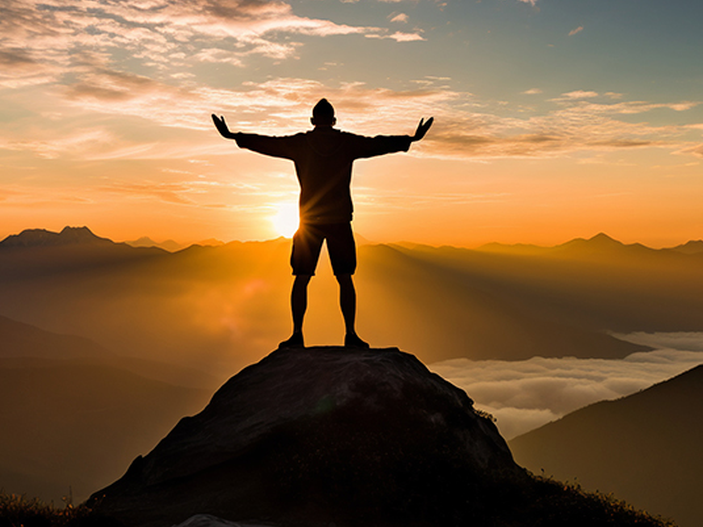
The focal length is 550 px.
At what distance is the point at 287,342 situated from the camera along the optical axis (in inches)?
454

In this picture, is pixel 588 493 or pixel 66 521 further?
pixel 588 493

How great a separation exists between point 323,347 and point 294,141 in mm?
4552

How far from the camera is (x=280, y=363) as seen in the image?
11.2m

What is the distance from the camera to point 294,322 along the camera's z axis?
11670 mm

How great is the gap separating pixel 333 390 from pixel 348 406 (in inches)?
15.8

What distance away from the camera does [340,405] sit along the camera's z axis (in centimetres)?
916

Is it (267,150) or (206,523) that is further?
(267,150)

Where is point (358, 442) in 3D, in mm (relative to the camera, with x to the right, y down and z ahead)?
(84, 2789, 8695)

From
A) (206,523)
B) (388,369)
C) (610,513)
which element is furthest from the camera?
(388,369)

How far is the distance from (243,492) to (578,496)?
4.92m

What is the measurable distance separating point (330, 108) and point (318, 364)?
16.0 feet

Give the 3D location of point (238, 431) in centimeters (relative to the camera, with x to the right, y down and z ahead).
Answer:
(-195, 288, 937)

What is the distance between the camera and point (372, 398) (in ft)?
30.6

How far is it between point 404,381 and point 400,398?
0.37 meters

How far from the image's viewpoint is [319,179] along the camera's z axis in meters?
10.6

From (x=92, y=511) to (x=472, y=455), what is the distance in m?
5.82

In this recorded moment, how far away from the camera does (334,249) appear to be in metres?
10.6

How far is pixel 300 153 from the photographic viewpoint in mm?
10780

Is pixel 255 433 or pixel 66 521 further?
pixel 255 433

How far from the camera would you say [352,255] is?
418 inches

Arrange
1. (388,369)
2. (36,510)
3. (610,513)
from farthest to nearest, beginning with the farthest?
(388,369), (610,513), (36,510)

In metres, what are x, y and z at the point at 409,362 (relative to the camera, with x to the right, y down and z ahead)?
(1.08, 1.88, 10.68)
